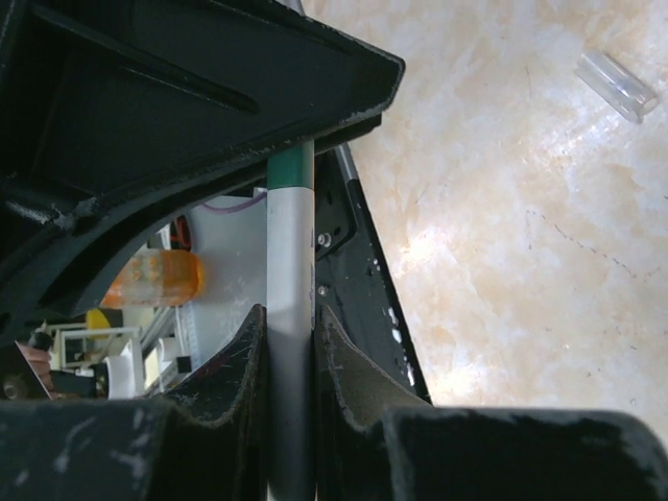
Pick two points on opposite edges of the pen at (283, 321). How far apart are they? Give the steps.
Actual size ~ 1.2 cm
Opposite edges: (266, 321), (313, 321)
Apparent size = 313 - 266 = 47 px
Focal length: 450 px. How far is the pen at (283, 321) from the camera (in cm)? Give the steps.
Depth = focal length * actual size / apparent size = 450 * 1.2 / 47 = 11.5 cm
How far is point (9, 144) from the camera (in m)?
0.097
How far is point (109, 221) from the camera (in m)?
0.105
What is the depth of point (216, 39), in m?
0.103
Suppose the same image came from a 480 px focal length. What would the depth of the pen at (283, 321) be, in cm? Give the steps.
Depth = focal length * actual size / apparent size = 480 * 1.2 / 47 = 12.3 cm
